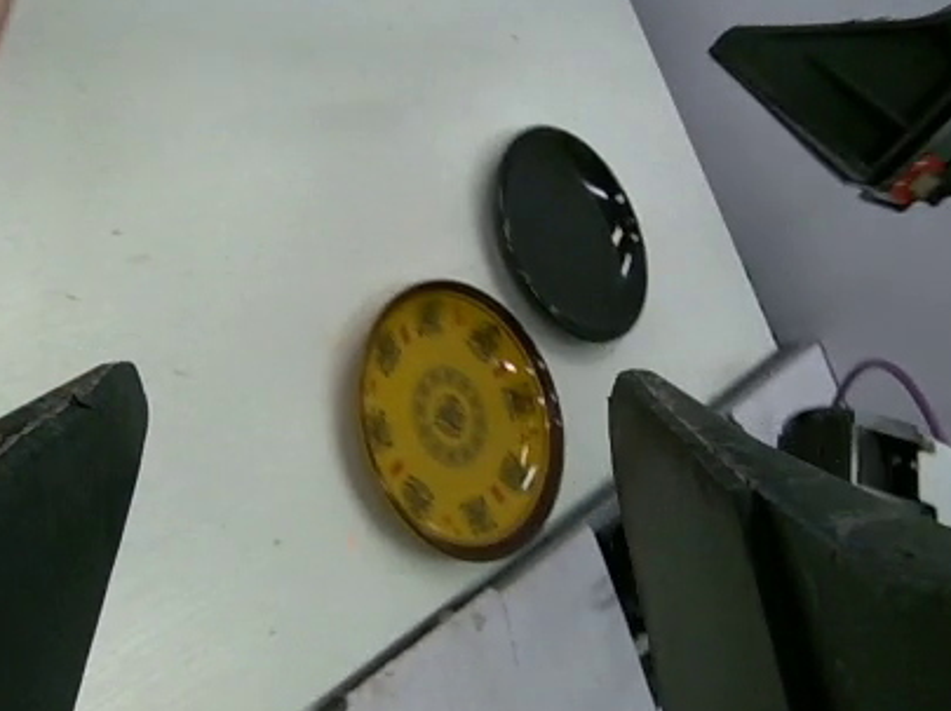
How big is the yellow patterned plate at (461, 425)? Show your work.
Real span ≈ 14.9 cm
Opposite edges: (461, 285), (461, 557)
Span in pixels = 557 - 285 = 272 px
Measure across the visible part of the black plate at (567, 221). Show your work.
Real span ≈ 14.8 cm
Opposite edges: (519, 135), (619, 334)
Span in pixels = √((619 - 519)² + (334 - 135)²) = 223 px
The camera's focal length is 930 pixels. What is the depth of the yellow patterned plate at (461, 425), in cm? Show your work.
Distance from the camera = focal length · real span / span in pixels = 930 · 14.9 / 272 = 50.9 cm
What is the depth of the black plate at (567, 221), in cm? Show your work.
Distance from the camera = focal length · real span / span in pixels = 930 · 14.8 / 223 = 61.7 cm
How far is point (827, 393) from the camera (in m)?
0.823
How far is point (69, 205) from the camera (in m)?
0.391
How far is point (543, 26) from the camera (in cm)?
69.2
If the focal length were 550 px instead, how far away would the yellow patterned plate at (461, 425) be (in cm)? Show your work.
Distance from the camera = focal length · real span / span in pixels = 550 · 14.9 / 272 = 30.1 cm
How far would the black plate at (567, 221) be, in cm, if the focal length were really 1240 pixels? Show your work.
Distance from the camera = focal length · real span / span in pixels = 1240 · 14.8 / 223 = 82.3 cm
